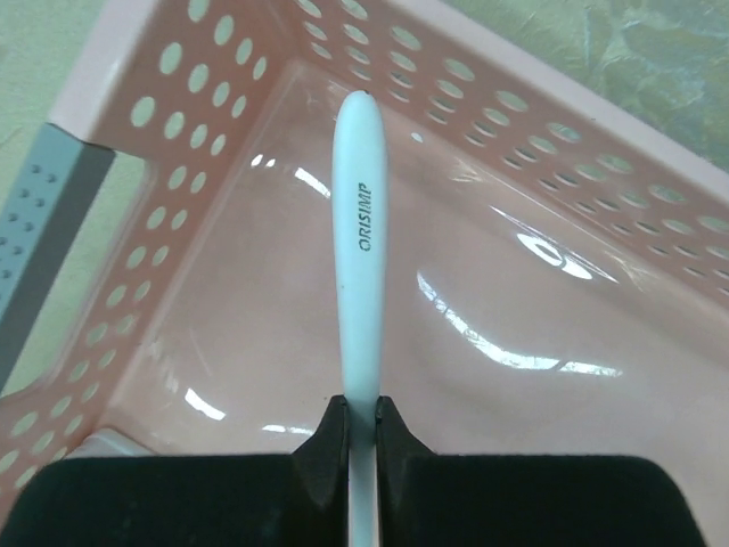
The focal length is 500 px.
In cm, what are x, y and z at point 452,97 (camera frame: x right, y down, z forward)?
(2.5, -5.1, 14.2)

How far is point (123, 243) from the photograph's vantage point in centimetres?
15.7

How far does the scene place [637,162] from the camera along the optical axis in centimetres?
11.5

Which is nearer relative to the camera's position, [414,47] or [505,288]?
[414,47]

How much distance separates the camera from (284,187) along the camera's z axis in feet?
0.631

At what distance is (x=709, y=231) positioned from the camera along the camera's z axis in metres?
0.129

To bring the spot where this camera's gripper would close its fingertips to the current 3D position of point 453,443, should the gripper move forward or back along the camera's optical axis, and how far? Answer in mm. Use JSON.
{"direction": "forward", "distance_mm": 54}

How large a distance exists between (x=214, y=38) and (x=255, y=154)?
5.5cm

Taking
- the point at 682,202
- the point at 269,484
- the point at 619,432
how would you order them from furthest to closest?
the point at 619,432 > the point at 682,202 > the point at 269,484

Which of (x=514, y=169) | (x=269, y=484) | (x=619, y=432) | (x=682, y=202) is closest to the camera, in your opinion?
(x=269, y=484)

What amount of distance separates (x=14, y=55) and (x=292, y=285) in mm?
141

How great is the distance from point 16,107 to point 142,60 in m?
0.116

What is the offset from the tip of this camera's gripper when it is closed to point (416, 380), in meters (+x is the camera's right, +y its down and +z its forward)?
(0.021, 0.005, 0.052)

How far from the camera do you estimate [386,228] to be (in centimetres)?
13.9

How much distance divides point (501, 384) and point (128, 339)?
0.148 metres

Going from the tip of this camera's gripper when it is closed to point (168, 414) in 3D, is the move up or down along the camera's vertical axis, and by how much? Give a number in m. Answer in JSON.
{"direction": "down", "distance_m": 0.020}

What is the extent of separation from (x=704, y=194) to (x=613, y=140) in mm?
24

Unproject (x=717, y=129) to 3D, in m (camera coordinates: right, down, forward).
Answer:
(0.133, -0.055, 0.184)

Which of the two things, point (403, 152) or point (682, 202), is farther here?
point (403, 152)

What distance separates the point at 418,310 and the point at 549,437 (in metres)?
0.075

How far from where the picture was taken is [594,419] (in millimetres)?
196

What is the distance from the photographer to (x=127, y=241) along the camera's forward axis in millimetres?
159

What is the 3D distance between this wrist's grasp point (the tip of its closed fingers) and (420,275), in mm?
64

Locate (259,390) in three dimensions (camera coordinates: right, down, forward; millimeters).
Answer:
(-43, 47, 201)

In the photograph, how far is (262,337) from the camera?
7.83 inches

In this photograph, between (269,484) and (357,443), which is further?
(357,443)

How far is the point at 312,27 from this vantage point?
155 millimetres
